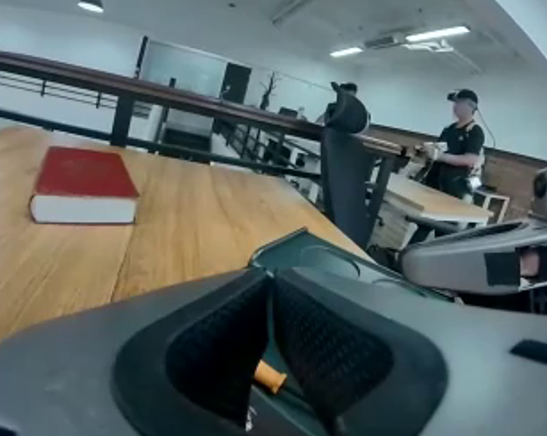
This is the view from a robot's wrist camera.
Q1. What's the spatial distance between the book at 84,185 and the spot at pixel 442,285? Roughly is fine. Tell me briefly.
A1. Best guess: 0.5 m.

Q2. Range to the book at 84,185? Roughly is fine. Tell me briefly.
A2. I'd say 0.4 m.

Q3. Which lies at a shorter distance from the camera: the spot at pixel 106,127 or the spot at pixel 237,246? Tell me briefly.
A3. It's the spot at pixel 237,246.

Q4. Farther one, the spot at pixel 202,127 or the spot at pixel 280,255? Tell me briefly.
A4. The spot at pixel 202,127, I'd say.

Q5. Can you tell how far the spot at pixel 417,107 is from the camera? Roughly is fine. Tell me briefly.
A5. 4.7 m or so.

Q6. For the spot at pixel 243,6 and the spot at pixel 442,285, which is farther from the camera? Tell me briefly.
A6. It would be the spot at pixel 243,6.

